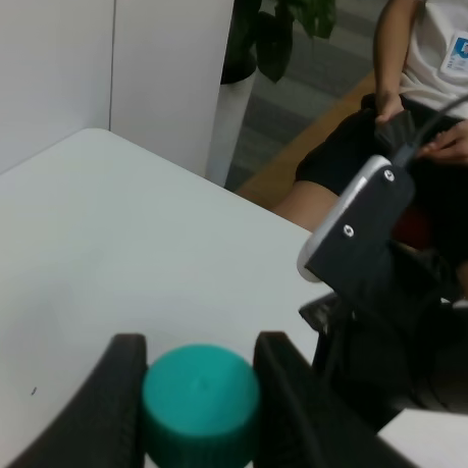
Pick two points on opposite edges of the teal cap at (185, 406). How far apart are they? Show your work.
Actual size ≈ 1.9 cm
Opposite edges: (143, 406), (259, 406)
Apparent size = 259 - 143 = 116 px
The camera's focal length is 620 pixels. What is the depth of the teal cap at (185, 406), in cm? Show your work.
Depth = focal length × actual size / apparent size = 620 × 1.9 / 116 = 10.2 cm
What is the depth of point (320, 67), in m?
2.517
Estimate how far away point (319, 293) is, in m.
0.600
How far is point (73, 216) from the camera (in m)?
0.637
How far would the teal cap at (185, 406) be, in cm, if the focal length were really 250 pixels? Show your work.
Depth = focal length × actual size / apparent size = 250 × 1.9 / 116 = 4.1 cm
